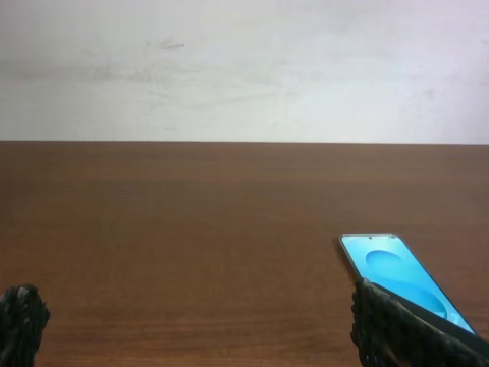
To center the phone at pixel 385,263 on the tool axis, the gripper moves 18.9 centimetres to the right and 15.0 centimetres down.
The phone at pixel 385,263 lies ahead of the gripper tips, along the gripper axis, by 19.7 centimetres.
